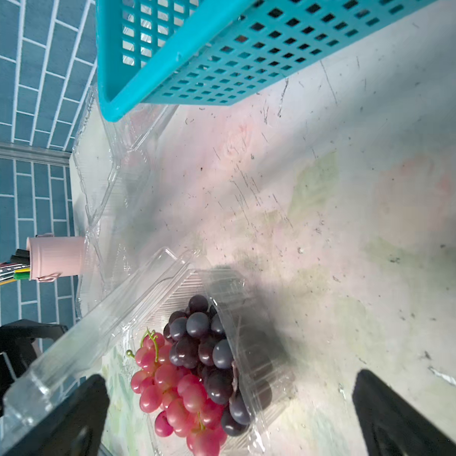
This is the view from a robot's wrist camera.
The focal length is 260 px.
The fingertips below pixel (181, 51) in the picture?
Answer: yes
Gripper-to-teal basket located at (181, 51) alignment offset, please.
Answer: left: 1 inch; up: 4 inches
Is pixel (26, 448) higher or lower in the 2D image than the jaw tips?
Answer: lower
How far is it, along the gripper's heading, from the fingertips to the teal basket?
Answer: 3 inches
